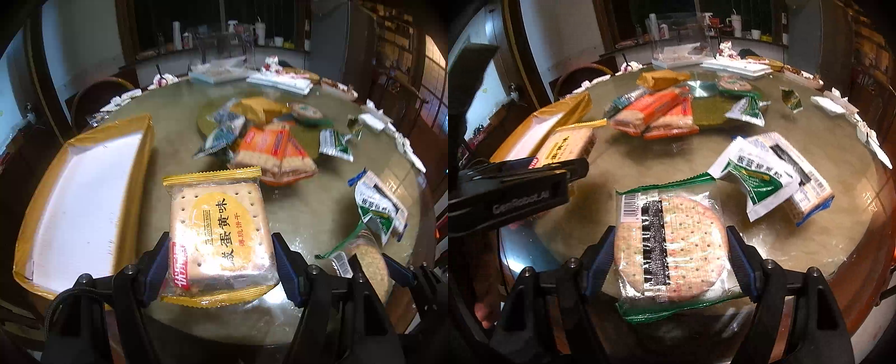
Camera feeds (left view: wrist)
> Which is nearer to the camera, would you say: the yellow pack seen at column 218, row 233 or the tabletop seen at column 308, row 207?
(A) the yellow pack (B) the tabletop
(A) the yellow pack
> Find the real distance, not the image one, between the yellow pack seen at column 218, row 233 and the tabletop seen at column 308, row 207.
(A) 12.2 cm (B) 17.1 cm (C) 24.0 cm (D) 8.7 cm
(B) 17.1 cm
> Give me the width of the yellow pack seen at column 218, row 233, please.
(A) 6.8 cm (B) 12.4 cm (C) 41.1 cm (D) 22.6 cm
(A) 6.8 cm
> Find the distance between the glossy bench seen at column 322, row 224 and the tray seen at column 84, row 196.
(A) 78.6 cm (B) 172.3 cm (C) 35.9 cm
(C) 35.9 cm
> camera to the tray seen at column 84, row 196 distance pls
(A) 20.9 cm (B) 4.6 cm (C) 9.9 cm
(A) 20.9 cm
